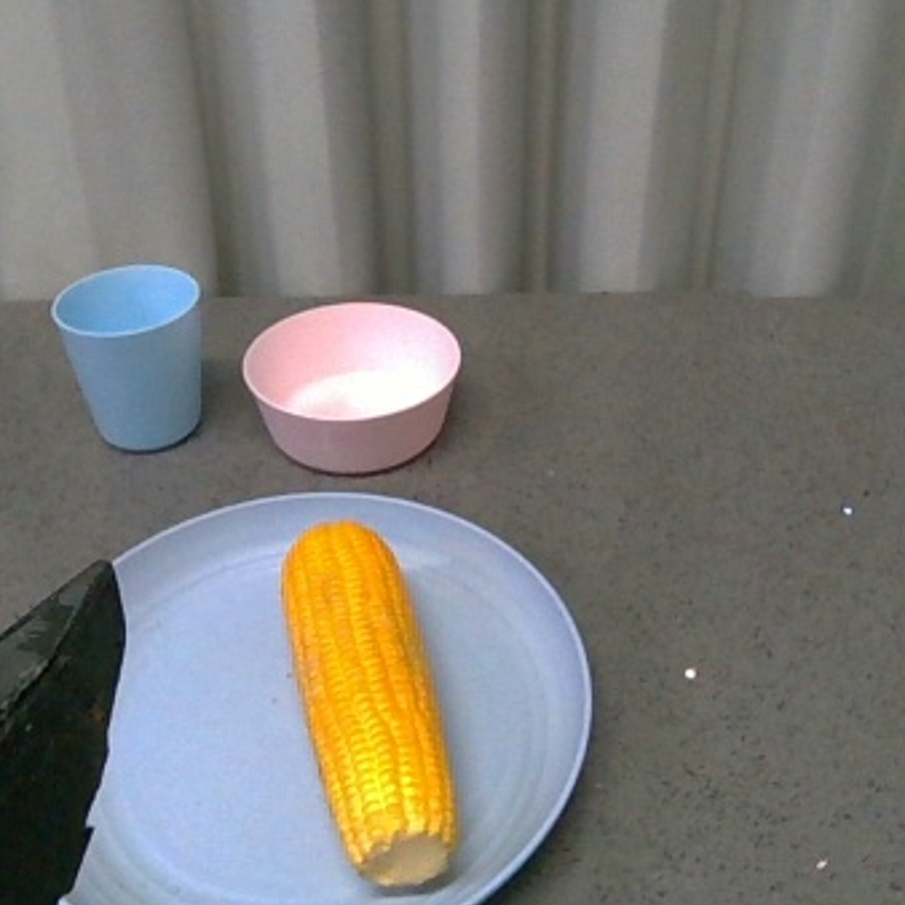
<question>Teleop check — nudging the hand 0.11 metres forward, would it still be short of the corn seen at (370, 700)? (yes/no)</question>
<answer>yes</answer>
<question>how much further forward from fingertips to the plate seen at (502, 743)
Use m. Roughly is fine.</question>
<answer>0.20 metres</answer>
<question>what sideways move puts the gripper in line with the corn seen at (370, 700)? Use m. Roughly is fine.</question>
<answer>left by 0.04 metres</answer>
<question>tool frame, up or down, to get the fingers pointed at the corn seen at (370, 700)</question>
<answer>down</answer>
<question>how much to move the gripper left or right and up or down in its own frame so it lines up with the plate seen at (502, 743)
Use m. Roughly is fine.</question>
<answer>right by 0.01 metres, down by 0.26 metres</answer>
